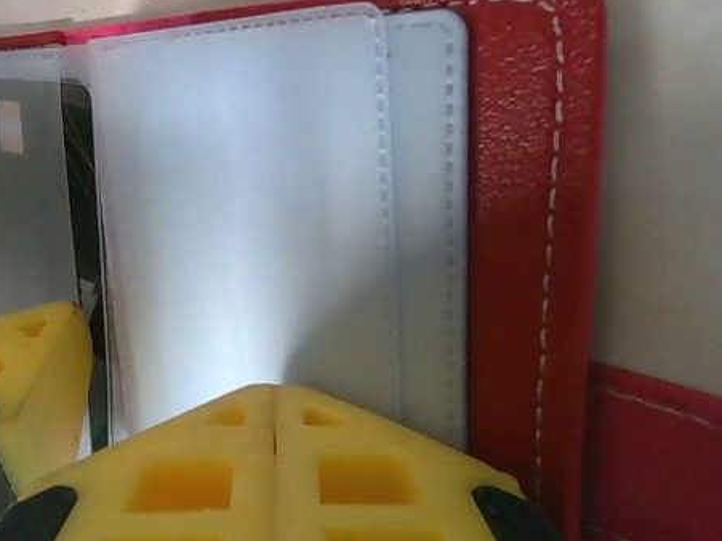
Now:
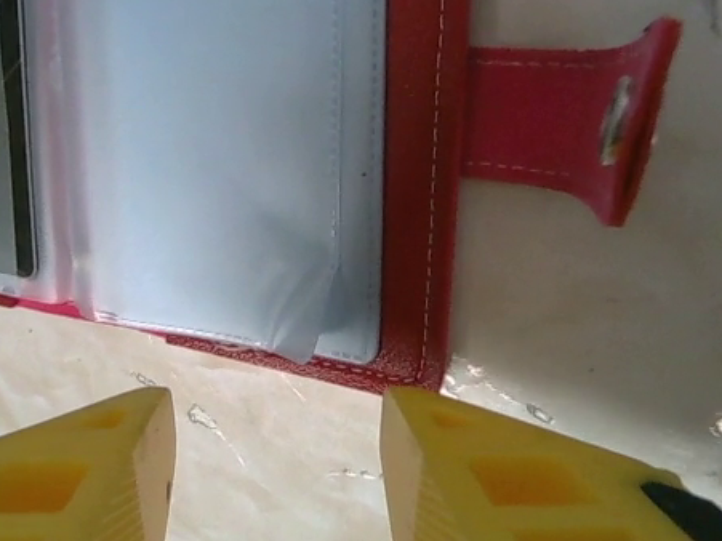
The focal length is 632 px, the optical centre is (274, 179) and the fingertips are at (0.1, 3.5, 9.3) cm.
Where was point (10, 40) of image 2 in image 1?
[87, 250]
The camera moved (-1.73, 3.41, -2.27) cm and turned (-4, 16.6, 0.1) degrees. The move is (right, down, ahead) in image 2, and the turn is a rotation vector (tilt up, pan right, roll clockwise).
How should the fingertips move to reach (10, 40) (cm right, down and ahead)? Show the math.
Same point in image 1: (87, 250)
Lens distortion: small
With the camera's turn undone = (87, 250) rotated by (4, -16.6, -0.1) degrees = (-136, 213)
Disparity in y = 213 - 40 = 173 px
Pixels from centre = 213 - 179 = 34 px
Depth = (focal length * move down - pixels from centre * move ahead) / disparity = (632 * 3.41 - 34 * (-2.27)) / 173 = (2155.12 - (-77.18)) / 173 = 2232.3 / 173 = 12.9 cm
Right of the camera = (x - centre x) * depth / focal length = (10 - 274) * 12.9 / 632 = -5.4 cm
Down from the camera = (y - centre y) * depth / focal length = (40 - 179) * 12.9 / 632 = -2.8 cm
From the fingertips = (right, down, depth) - fingertips = (-5.4, -2.8, 12.9) - (0.1, 3.5, 9.3) = (-5.5, -6.3, 3.6) cm
Would closing now pinch that exact spot? no
